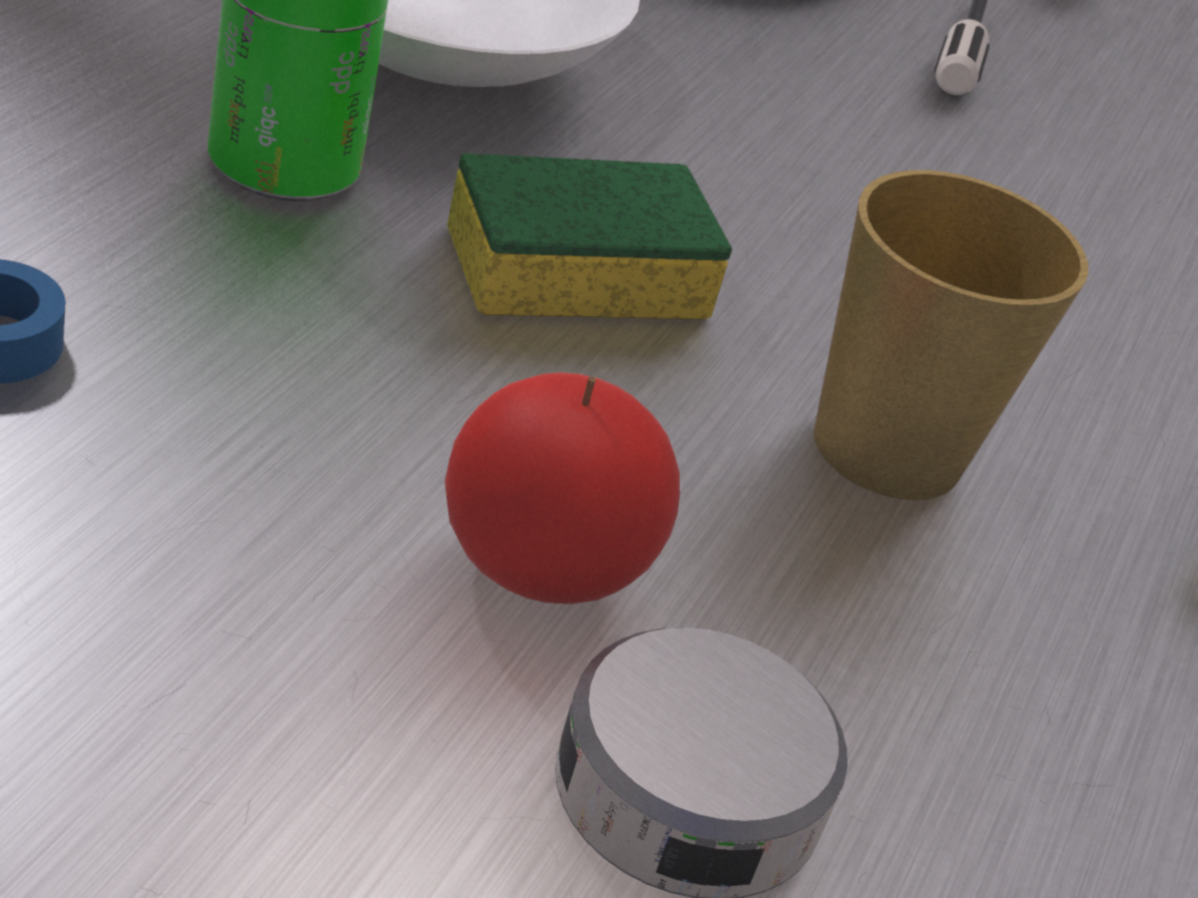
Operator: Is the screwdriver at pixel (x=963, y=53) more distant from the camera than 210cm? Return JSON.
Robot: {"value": false}
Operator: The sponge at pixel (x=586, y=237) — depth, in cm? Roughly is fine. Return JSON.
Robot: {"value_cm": 76}
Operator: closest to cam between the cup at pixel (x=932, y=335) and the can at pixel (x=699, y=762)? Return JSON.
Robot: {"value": "can"}
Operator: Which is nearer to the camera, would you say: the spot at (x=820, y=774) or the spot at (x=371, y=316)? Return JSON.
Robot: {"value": "spot at (x=820, y=774)"}
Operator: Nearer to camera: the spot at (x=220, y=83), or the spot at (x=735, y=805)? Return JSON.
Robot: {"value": "spot at (x=735, y=805)"}
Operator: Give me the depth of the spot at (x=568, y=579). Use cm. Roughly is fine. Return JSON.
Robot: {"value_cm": 61}
